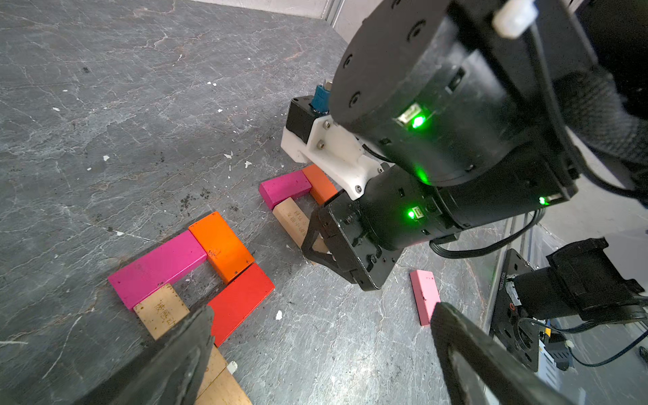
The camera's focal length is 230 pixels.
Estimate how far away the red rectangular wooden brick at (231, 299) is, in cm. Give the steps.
Physical size ≈ 2.9 cm
Opposite edges: (222, 290), (248, 316)
Size in the image = √((248 − 222)² + (316 − 290)²) = 37 px
Distance from the camera = focal length × physical size ÷ size in the image = 230 × 2.9 ÷ 37 = 18.0 cm
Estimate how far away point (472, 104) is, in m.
0.075
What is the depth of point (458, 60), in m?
0.067
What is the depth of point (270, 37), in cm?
47.4
